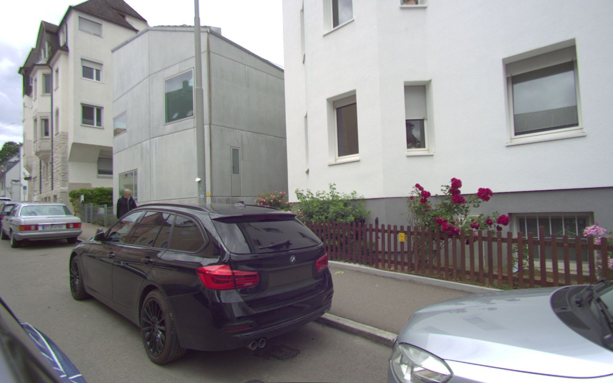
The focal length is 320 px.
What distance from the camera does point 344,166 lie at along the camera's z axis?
7.39 meters

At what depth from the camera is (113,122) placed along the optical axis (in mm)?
18862

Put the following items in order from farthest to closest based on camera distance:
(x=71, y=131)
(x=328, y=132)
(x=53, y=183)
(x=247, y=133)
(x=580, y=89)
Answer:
1. (x=53, y=183)
2. (x=71, y=131)
3. (x=247, y=133)
4. (x=328, y=132)
5. (x=580, y=89)

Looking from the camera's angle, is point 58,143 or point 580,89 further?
point 58,143

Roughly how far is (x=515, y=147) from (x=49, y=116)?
3051 cm

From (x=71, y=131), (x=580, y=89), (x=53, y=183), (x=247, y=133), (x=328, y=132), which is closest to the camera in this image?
(x=580, y=89)

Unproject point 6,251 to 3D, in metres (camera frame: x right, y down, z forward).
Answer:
(-8.83, 1.77, 9.53)

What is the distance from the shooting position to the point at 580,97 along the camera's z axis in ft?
18.7

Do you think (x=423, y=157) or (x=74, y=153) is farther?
(x=74, y=153)

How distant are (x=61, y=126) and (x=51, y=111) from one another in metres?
3.12

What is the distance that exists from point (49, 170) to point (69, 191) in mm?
4574

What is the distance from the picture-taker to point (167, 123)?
47.9 ft

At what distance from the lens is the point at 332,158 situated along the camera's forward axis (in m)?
7.82

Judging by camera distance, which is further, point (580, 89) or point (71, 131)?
point (71, 131)

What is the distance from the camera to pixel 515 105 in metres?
6.22

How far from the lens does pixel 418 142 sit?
7.21 metres

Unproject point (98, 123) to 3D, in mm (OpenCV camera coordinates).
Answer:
(-14516, -4660, 22784)

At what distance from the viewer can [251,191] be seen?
14.5 meters

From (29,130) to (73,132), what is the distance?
45.2ft

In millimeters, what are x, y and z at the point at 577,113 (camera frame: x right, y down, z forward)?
(4988, -1363, 5773)

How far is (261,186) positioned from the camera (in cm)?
1495

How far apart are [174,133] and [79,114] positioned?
12.4 meters

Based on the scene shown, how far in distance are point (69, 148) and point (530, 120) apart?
2641cm
